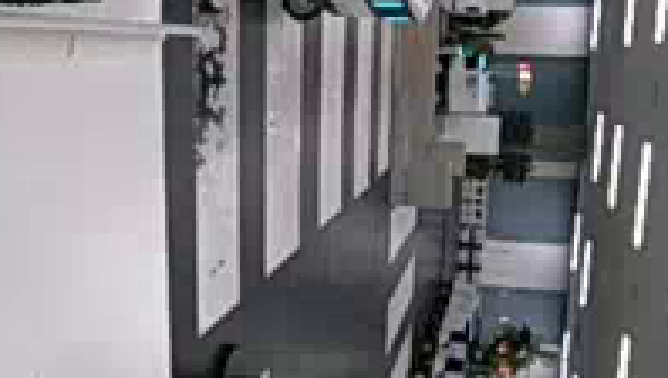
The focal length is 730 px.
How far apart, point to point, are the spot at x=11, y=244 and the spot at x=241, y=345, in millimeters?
2696 millimeters

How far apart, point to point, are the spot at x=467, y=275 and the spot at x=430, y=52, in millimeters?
6116 millimeters

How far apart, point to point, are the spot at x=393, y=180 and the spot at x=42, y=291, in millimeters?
6353 millimeters

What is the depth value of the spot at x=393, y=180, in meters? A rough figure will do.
6.82 meters

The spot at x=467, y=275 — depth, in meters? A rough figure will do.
12.99 meters

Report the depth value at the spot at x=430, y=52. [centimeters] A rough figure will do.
784 centimeters

